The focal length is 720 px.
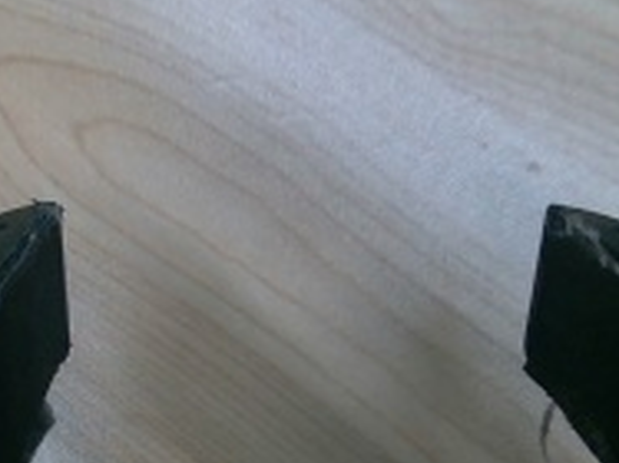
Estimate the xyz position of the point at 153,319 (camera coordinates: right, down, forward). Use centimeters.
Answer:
(-2.7, 1.5, 12.2)

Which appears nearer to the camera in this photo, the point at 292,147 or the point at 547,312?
the point at 547,312

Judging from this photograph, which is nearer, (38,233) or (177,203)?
(38,233)

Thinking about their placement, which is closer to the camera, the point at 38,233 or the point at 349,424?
the point at 38,233

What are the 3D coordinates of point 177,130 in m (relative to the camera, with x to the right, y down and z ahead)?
(-0.024, -0.018, 0.129)

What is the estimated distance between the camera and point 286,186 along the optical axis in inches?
5.04

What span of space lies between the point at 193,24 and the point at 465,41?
5.0 centimetres

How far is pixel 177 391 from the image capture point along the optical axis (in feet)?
0.393

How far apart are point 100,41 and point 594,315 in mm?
97

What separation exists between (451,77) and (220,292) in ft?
0.188

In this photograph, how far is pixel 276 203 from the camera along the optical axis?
12.7 cm

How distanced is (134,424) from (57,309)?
35mm

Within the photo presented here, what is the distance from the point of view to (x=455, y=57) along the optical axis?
0.442 ft

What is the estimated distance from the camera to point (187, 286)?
0.406ft

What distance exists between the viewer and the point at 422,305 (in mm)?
125

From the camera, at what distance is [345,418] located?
12.0cm

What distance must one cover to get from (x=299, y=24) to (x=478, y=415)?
2.99 inches

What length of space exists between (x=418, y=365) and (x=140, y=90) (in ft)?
0.228

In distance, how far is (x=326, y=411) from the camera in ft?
0.394

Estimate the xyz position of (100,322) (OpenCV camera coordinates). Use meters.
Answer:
(-0.036, 0.016, 0.122)

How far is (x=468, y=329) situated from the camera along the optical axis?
12.4 centimetres
